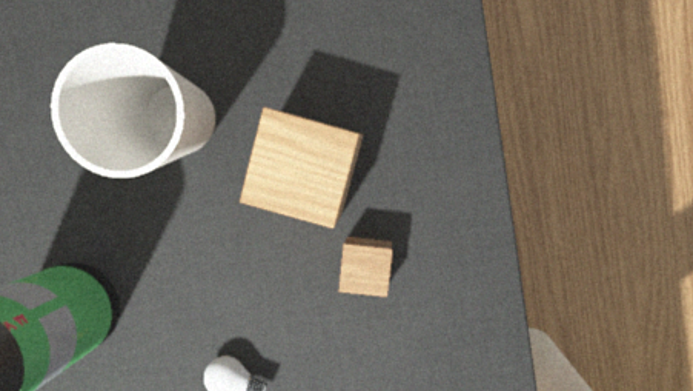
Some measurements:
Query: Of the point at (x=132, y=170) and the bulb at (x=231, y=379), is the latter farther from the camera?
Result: yes
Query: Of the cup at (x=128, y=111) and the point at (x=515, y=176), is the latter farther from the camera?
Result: yes
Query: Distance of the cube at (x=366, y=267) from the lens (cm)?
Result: It's about 42.5 cm away.
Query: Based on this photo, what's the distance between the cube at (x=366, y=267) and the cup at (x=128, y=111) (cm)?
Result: About 18.7 cm.
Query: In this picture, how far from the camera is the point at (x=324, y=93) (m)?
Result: Approximately 0.449 m.
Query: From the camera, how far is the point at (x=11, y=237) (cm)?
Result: Estimated at 47.4 cm.
